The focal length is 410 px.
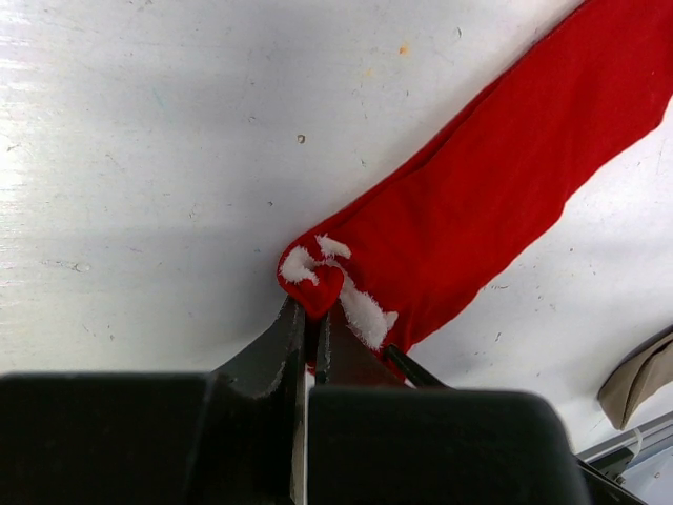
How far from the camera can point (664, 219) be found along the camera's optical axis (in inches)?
10.26

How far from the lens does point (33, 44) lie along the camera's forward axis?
91mm

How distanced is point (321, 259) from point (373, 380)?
7.4cm

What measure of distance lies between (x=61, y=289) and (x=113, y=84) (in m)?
0.06

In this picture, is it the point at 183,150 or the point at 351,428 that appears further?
the point at 183,150

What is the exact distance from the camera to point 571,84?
164mm

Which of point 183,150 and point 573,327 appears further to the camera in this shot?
point 573,327

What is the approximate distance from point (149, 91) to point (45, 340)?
0.08 metres

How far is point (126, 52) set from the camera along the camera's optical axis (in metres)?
0.10

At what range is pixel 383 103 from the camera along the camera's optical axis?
13.6 centimetres

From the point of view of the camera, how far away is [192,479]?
3.3cm

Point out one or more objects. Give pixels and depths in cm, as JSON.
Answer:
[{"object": "red sock", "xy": [494, 189], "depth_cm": 17.0}]

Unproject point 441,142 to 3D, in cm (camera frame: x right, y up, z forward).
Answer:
(4.0, 4.2, 15.4)

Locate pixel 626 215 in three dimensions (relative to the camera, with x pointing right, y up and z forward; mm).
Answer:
(170, 23, 237)

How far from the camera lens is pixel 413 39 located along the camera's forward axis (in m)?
0.13

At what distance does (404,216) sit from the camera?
0.513 ft

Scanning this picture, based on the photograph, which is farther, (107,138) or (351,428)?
(107,138)
